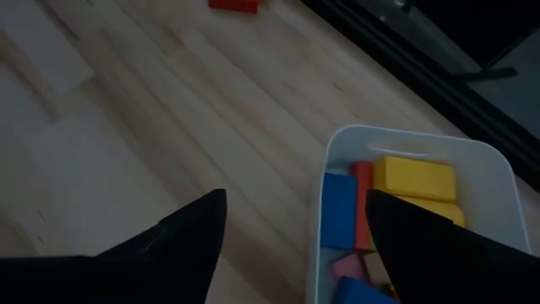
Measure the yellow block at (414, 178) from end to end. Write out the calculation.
Actual size ≈ 6.5 cm
Opposite edges: (374, 172), (454, 184)
Size in pixels = √((454 - 374)² + (184 - 172)²) = 81 px
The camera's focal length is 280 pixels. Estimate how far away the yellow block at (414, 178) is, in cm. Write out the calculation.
Depth = focal length · actual size / size in pixels = 280 · 6.5 / 81 = 22.5 cm
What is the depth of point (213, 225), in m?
0.089
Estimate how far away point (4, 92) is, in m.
0.278
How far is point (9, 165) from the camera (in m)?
0.252
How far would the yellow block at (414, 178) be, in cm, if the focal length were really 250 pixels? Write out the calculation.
Depth = focal length · actual size / size in pixels = 250 · 6.5 / 81 = 20.1 cm
